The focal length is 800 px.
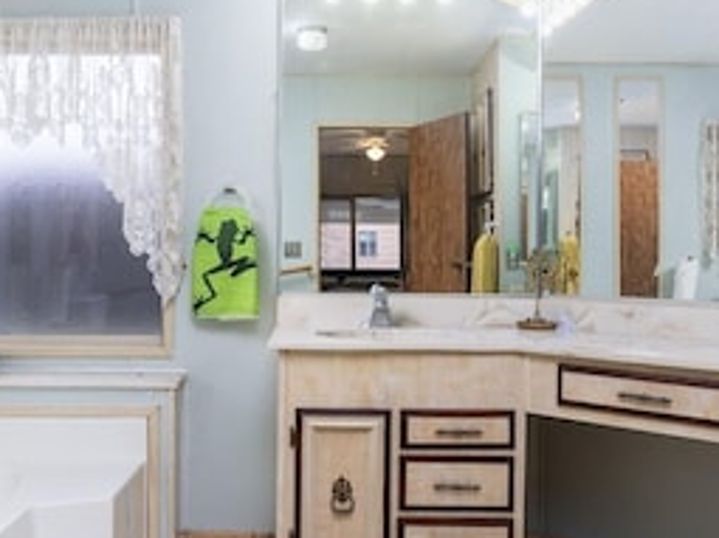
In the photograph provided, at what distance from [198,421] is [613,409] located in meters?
1.58

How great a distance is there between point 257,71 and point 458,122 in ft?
2.65

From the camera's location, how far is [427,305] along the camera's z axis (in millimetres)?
3132

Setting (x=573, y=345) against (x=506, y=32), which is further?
(x=506, y=32)

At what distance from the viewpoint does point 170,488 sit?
2.98 m

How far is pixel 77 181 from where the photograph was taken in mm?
3208

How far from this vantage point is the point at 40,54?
3.06m

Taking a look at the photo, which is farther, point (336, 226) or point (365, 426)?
point (336, 226)

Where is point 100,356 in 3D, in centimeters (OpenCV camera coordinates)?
(-105, 35, 316)

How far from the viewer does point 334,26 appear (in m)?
3.12

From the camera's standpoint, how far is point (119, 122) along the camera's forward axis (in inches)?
122

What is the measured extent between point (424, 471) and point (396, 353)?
1.28ft

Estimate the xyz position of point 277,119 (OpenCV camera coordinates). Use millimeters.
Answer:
(-331, -590, 3145)

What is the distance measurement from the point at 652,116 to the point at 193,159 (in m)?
1.70

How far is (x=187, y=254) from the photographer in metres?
3.15

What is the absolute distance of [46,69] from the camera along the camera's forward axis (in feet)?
10.1

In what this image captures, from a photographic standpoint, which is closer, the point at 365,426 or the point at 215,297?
the point at 365,426

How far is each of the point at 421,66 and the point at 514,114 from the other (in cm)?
40

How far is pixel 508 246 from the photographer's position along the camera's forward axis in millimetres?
3084

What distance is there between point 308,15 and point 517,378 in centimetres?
160

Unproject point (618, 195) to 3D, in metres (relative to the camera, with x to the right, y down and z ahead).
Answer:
(0.91, -0.26, 2.92)
